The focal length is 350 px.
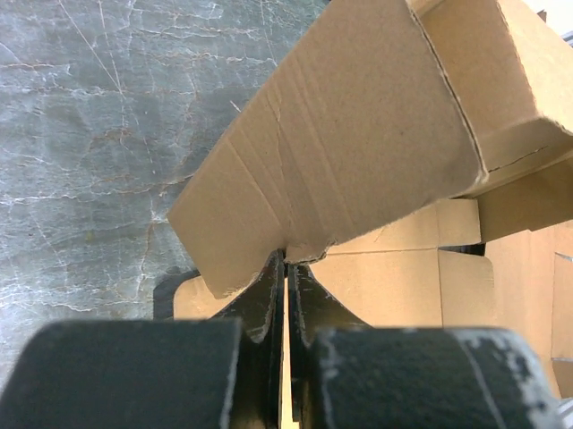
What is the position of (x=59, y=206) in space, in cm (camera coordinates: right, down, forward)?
(-12.5, -0.5, 18.7)

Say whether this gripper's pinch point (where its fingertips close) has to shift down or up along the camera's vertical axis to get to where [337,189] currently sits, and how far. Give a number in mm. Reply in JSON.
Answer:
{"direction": "up", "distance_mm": 28}

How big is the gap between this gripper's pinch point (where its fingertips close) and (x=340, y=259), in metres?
0.163

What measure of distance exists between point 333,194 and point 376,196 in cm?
1.6

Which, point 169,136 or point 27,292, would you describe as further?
point 169,136

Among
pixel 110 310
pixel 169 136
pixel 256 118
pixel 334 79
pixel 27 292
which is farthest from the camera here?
pixel 169 136

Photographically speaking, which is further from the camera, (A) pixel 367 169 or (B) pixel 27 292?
(B) pixel 27 292

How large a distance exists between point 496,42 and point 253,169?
0.091 meters

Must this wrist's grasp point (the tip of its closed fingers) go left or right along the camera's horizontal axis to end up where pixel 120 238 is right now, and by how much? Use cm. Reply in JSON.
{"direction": "left", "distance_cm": 9.8}

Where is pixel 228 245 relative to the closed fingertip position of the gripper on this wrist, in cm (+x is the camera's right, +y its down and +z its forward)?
(-2.9, -0.5, 2.5)

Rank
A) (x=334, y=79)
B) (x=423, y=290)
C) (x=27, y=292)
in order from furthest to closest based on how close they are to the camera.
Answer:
(x=423, y=290), (x=27, y=292), (x=334, y=79)

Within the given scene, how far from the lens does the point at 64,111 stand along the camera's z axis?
19.2 cm

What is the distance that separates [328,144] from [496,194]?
0.350 meters

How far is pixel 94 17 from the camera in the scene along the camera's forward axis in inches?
8.10

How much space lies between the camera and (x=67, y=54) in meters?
0.196

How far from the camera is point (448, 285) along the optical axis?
0.395 m

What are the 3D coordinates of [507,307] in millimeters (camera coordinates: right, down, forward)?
(301, 129, 487)

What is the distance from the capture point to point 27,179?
0.179m

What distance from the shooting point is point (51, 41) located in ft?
0.628

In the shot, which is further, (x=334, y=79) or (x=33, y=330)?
(x=33, y=330)

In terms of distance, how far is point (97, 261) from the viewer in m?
0.195

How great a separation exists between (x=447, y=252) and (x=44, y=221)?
0.379m

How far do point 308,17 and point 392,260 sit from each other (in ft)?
0.788

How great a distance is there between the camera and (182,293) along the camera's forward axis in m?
0.215

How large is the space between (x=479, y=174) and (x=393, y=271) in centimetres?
27.0

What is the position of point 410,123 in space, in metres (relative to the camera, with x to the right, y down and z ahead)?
(0.033, -0.025, 0.096)

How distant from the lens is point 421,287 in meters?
0.371
